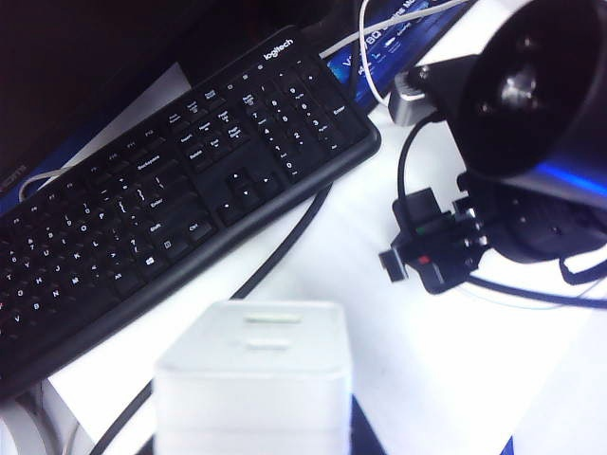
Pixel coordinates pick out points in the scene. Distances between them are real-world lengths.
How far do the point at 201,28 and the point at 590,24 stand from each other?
0.393m

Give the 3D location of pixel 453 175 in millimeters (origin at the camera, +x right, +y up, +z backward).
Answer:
(120, 45, -366)

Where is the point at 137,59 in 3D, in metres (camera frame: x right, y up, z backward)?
(-0.109, 0.106, -0.271)

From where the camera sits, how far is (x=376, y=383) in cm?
32.2

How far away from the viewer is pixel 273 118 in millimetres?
366

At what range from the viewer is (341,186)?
1.240 feet

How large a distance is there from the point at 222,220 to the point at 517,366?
0.248 metres

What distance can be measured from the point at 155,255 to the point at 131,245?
0.076ft

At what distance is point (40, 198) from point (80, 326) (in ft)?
0.414

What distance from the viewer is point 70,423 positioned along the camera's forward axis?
366 mm

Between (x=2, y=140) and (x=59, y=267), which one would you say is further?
(x=59, y=267)

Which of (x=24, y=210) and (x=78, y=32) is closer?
(x=78, y=32)

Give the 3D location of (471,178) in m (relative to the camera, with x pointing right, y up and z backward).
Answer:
(0.091, 0.028, -0.245)

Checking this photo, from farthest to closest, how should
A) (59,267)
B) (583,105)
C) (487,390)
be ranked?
1. (59,267)
2. (487,390)
3. (583,105)

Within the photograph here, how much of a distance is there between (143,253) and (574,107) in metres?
0.317

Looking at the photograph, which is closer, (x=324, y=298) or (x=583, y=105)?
(x=583, y=105)

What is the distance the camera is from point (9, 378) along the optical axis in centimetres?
34.3

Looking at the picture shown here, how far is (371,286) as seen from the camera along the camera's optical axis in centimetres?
34.6

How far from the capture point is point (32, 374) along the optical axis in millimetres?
343

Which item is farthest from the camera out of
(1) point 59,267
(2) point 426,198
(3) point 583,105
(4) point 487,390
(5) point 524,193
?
(1) point 59,267

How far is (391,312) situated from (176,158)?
22.1 cm

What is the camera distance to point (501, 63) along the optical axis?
0.153m

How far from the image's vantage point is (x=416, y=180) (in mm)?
369
